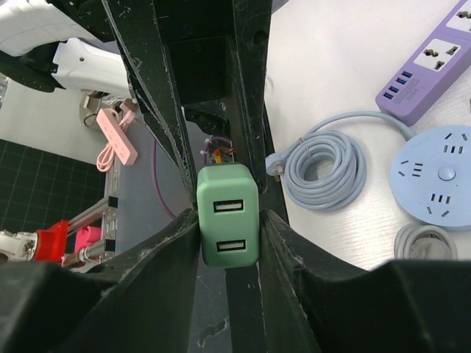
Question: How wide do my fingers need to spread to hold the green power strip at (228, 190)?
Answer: 2.5cm.

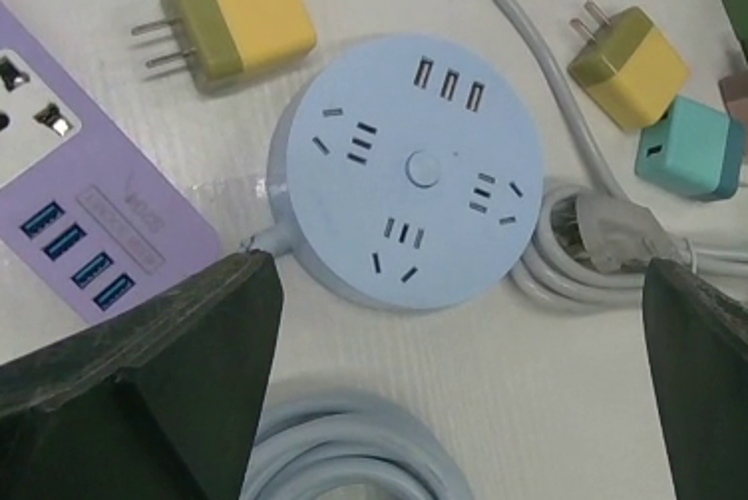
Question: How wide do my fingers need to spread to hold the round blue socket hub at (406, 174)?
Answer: 10.5cm.

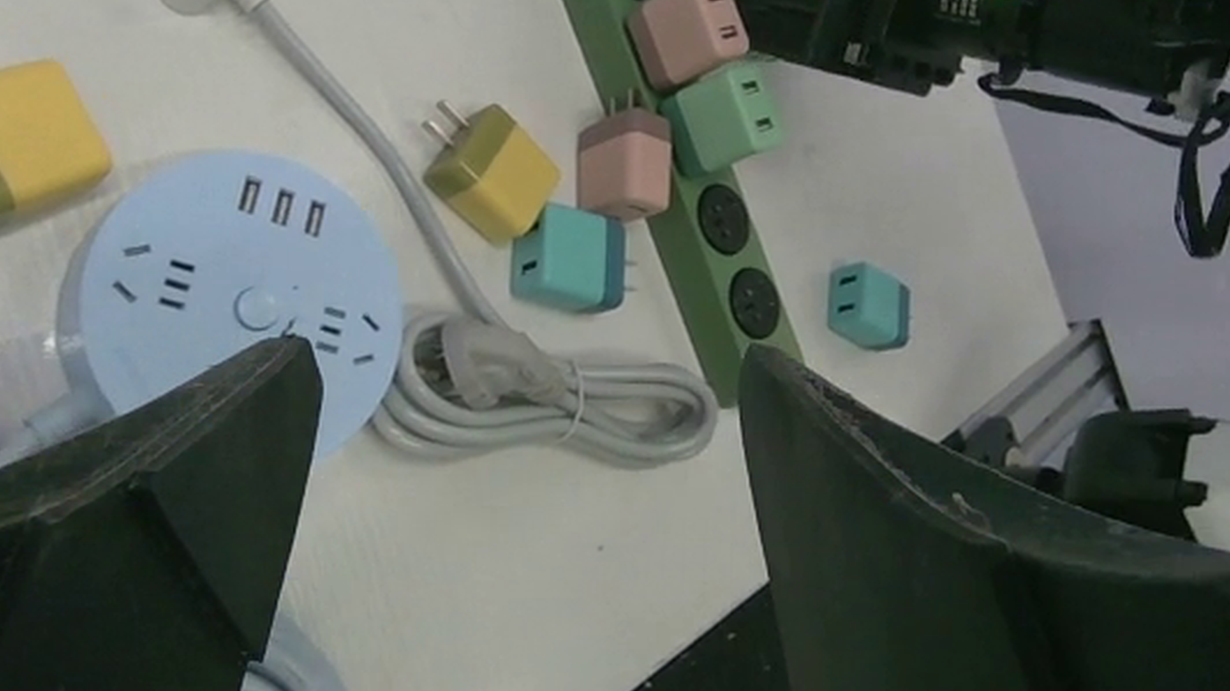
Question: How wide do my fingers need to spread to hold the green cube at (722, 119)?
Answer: 4.7cm.

